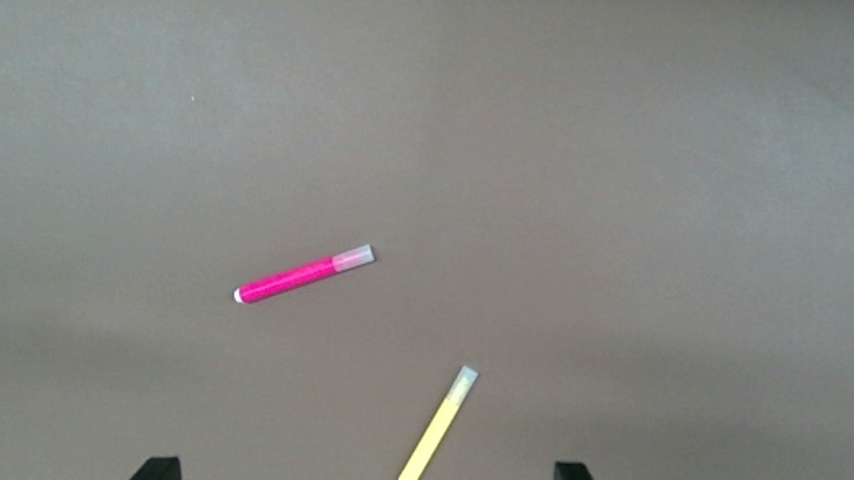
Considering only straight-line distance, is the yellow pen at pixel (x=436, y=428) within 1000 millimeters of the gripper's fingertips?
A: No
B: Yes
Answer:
B
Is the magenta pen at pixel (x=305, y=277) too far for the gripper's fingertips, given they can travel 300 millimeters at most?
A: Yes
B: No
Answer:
A
